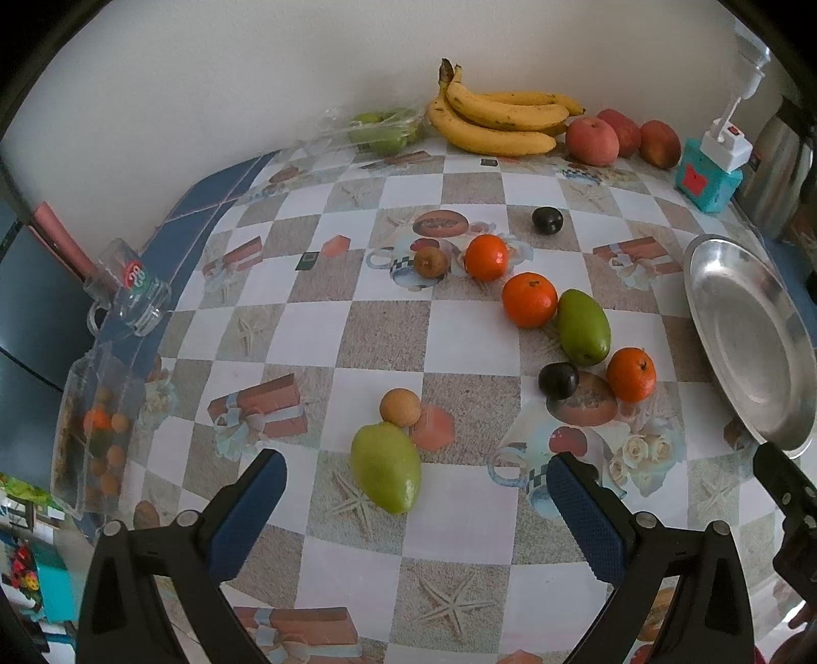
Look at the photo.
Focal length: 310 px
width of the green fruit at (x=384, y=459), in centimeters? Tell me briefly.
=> My estimate is 3.8 centimeters.
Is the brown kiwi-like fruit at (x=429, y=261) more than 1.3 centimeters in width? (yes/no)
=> Yes.
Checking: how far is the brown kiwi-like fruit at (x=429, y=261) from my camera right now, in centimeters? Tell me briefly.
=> 23.5 centimeters, roughly.
